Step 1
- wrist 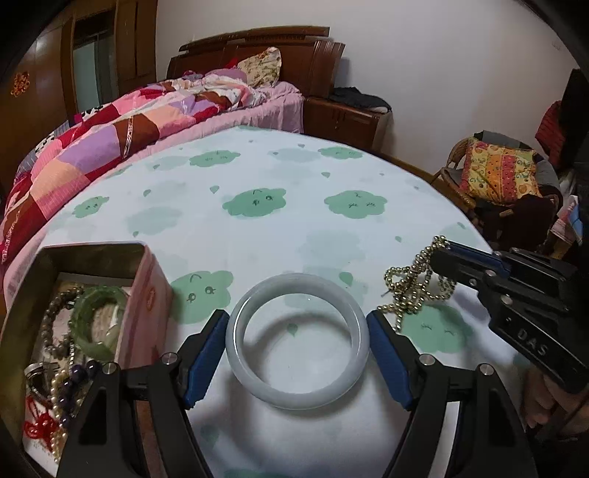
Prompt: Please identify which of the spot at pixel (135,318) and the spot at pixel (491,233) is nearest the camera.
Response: The spot at pixel (135,318).

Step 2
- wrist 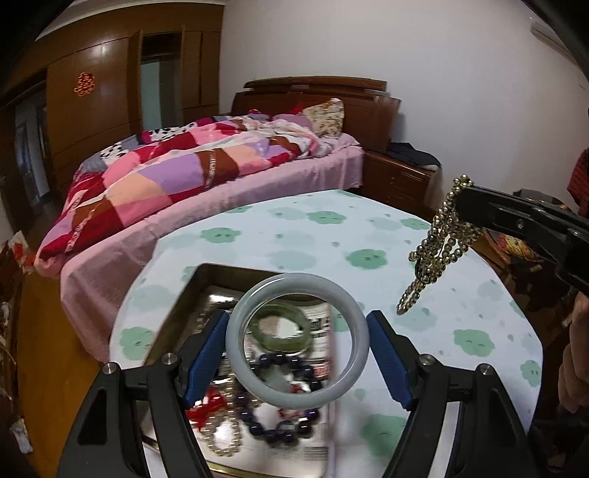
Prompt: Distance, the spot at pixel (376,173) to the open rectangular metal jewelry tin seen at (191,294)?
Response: 159.1 cm.

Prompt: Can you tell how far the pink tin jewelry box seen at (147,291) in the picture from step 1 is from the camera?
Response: 11.1 cm.

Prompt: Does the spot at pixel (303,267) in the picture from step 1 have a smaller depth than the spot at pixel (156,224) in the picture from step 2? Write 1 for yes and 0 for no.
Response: 1

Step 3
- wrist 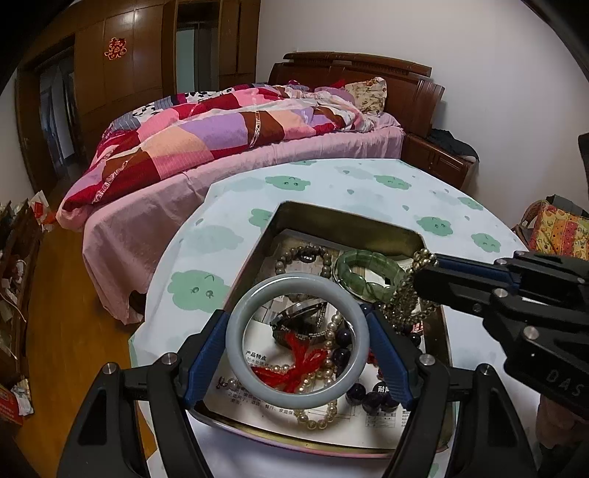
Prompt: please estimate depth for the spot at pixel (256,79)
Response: 267.0 cm.

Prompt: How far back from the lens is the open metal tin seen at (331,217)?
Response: 22.0 cm.

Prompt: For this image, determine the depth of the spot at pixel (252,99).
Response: 99.2 cm.

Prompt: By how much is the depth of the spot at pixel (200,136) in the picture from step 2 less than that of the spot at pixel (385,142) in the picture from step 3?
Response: 22.5 cm.

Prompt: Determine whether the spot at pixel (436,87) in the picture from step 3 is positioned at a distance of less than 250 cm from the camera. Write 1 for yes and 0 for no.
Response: 1

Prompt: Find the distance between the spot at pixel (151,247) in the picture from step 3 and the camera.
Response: 64.8 cm.

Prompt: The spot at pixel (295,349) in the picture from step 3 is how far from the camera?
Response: 13.3 cm.

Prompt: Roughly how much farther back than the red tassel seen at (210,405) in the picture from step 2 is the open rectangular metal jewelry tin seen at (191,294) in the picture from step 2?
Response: 8.3 cm.

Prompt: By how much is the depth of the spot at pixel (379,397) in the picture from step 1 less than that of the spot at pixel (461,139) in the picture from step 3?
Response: 116.2 cm.

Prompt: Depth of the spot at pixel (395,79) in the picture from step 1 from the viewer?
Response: 116.2 cm.

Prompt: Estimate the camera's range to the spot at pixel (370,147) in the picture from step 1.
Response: 128.5 cm.

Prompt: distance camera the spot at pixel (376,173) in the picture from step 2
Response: 151.3 cm.

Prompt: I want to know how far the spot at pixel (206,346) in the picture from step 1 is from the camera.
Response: 8.2 cm.

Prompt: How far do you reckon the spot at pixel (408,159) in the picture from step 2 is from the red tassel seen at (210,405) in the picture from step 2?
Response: 170.6 cm.

